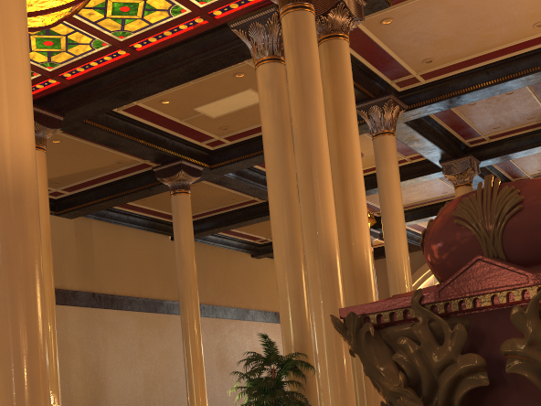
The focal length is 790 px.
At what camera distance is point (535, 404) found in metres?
1.09

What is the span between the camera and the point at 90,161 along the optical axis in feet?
48.5

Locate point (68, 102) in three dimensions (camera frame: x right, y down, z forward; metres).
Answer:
(-2.88, -1.39, 11.70)

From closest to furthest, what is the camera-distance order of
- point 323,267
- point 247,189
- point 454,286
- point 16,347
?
point 454,286
point 16,347
point 323,267
point 247,189

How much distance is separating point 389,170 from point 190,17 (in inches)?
156

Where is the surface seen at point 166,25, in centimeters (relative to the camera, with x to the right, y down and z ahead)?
(-130, -214, 1021)

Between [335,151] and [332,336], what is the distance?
225cm

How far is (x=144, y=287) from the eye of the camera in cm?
1882

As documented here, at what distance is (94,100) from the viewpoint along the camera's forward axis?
1151 centimetres

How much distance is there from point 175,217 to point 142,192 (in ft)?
6.36

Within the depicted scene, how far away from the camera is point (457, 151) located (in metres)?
16.0

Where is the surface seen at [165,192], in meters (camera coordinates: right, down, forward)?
(-2.22, -0.20, 17.15)

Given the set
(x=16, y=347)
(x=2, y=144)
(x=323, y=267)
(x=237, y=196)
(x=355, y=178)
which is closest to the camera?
(x=16, y=347)

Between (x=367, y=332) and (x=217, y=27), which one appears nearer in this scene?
(x=367, y=332)

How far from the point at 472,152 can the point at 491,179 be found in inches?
615

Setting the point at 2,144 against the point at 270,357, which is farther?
the point at 270,357

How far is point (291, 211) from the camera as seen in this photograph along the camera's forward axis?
9.09m

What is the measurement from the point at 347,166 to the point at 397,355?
768cm

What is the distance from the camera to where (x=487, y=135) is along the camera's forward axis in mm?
15695

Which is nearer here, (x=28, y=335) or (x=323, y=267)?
(x=28, y=335)

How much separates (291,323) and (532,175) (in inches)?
468

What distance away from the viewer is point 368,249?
28.2 feet

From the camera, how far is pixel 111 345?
17383 mm
